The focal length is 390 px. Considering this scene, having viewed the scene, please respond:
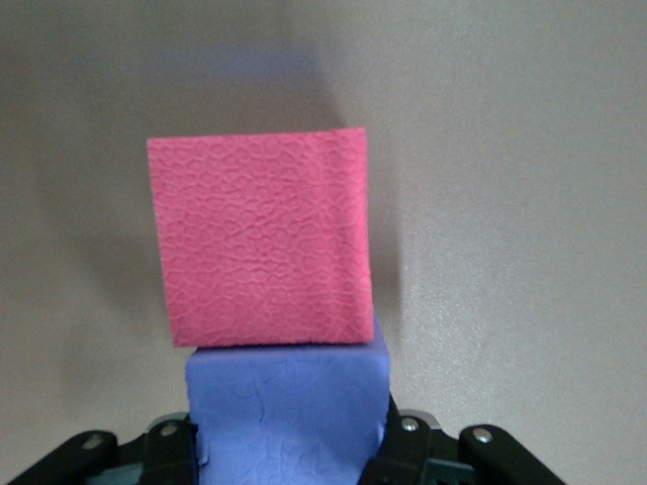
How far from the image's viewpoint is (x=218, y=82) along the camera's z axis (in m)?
0.156

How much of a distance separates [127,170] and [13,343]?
0.097m

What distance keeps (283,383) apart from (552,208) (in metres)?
0.128

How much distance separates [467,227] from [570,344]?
0.228 ft

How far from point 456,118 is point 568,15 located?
0.056 meters

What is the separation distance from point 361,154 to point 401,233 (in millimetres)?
66

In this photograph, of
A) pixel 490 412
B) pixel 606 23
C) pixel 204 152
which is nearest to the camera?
pixel 204 152

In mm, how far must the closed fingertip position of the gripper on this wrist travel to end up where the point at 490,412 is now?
87

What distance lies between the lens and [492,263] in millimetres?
164

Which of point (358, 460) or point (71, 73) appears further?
point (71, 73)

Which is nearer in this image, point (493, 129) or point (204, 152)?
point (204, 152)

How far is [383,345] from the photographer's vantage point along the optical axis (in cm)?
11.6

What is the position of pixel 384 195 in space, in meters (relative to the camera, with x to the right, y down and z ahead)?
(0.024, -0.020, 0.161)

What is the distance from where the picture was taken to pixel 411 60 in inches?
6.01

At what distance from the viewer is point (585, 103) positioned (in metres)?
0.153

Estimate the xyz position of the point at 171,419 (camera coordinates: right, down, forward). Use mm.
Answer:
(-47, 54, 119)

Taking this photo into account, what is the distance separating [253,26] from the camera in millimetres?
152

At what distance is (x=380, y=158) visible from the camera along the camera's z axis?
159mm

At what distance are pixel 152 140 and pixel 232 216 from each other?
1.16 inches

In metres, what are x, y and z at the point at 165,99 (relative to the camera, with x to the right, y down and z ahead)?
(-0.065, -0.059, 0.158)

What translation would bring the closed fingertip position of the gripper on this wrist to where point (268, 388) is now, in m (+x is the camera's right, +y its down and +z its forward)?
(-0.006, -0.018, -0.051)

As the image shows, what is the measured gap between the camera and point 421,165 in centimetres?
15.9

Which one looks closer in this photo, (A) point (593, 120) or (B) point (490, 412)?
(A) point (593, 120)

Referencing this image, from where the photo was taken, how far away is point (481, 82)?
153mm

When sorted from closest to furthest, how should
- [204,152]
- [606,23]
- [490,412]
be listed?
[204,152]
[606,23]
[490,412]

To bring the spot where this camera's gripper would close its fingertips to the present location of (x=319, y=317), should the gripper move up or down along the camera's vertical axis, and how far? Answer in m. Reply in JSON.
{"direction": "up", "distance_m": 0.039}

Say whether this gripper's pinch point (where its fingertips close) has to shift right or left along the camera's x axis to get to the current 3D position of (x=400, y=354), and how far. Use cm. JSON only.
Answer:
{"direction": "right", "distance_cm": 4.4}
